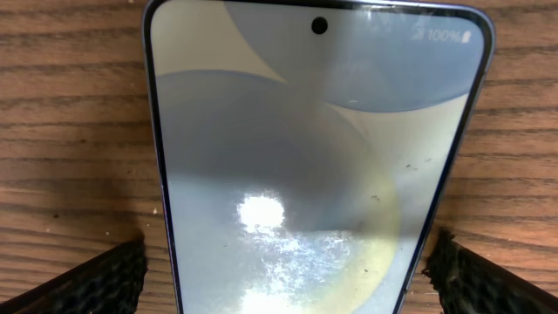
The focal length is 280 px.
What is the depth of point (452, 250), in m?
0.086
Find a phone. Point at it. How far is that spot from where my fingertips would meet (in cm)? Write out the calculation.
Where the fingertips would meet: pixel (276, 257), depth ≈ 9.5 cm
Phone: pixel (315, 92), depth ≈ 6.5 cm
Forward = object depth − fingertip depth = 6.5 − 9.5 = -3.0 cm
Right of the fingertips ≈ 0.9 cm
Down from the fingertips ≈ -4.9 cm
Distance = √(forward² + right² + down²) = √((-3.0)² + 0.9² + (-4.9)²) = 5.8 cm
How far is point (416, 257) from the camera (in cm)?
8.6
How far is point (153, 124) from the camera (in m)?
0.071
